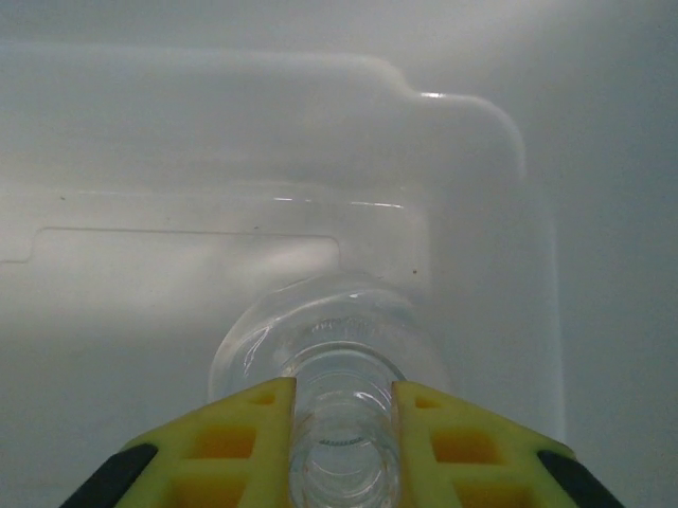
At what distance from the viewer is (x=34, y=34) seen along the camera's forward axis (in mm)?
253

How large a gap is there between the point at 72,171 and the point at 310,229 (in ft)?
0.475

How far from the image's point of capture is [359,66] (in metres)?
0.257

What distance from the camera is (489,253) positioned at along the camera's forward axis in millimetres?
240

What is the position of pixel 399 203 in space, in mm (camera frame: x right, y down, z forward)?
(36, -29, 244)

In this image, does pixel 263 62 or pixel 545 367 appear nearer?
pixel 545 367

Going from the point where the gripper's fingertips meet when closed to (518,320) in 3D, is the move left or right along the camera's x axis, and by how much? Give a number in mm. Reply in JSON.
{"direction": "right", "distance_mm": 102}

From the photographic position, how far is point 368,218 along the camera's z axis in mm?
242

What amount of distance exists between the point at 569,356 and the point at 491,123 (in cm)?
14.5

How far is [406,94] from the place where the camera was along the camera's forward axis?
25.5 centimetres

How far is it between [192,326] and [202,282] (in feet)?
0.083

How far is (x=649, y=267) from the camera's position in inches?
9.55

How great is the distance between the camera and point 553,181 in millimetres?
247

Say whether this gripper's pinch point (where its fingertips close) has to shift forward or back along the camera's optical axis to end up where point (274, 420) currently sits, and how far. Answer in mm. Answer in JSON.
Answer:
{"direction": "back", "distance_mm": 22}

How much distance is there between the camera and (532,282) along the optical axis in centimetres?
23.8

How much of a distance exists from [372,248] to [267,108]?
107 mm

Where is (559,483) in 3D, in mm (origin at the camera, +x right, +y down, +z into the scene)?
(29, 31, 54)

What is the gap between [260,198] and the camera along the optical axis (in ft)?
0.792

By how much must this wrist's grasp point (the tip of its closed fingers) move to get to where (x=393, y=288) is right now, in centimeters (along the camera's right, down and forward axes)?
(3.0, -1.4, 14.3)

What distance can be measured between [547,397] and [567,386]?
0.013 metres

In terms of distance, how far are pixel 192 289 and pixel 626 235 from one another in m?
0.258

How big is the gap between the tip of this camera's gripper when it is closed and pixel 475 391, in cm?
16.3

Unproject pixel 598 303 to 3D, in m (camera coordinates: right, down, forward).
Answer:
(0.151, 0.029, 0.238)
